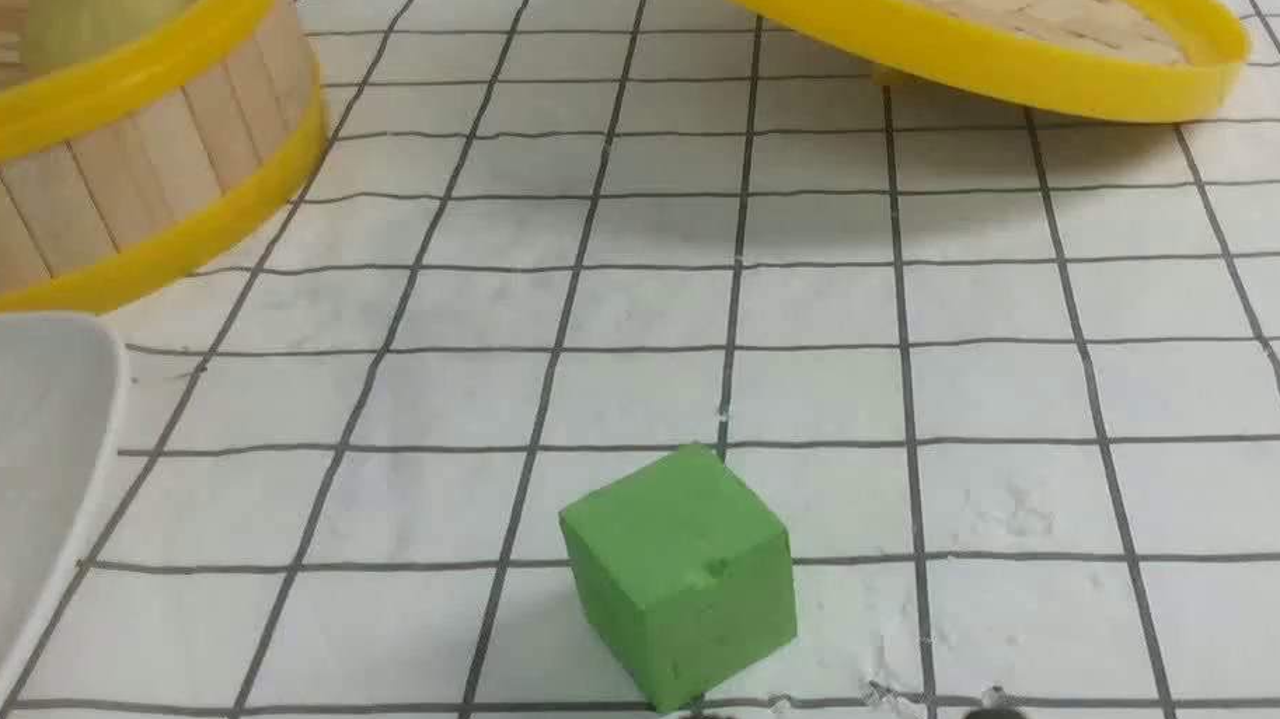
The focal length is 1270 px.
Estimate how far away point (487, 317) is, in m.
0.368
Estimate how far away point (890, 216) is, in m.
0.398
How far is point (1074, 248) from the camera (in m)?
0.382
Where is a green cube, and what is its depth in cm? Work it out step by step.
Position in the image: (680, 573)
Opposite edges: (624, 477), (747, 668)
Span in the image = √((747 − 624)² + (668 − 477)²) = 227 px
True span ≈ 4.8 cm
Distance = focal length × true span / span in the image = 1270 × 4.8 / 227 = 26.9 cm
